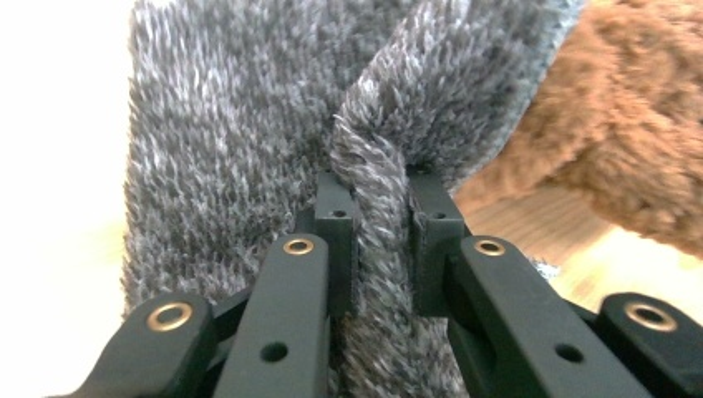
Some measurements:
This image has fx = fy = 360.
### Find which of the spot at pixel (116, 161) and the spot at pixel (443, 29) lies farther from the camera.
spot at pixel (116, 161)

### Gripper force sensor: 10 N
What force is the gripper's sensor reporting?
The gripper's force sensor reports 10 N.

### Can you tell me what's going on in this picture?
A black gripper is pinching a fold of fuzzy grey fabric, with a fluffy brown item lying on a light wooden surface nearby.

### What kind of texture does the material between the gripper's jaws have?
It has a shaggy, furry texture with mottled dark and light strands.

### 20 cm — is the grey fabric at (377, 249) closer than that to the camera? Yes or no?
Yes

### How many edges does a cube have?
Twelve edges

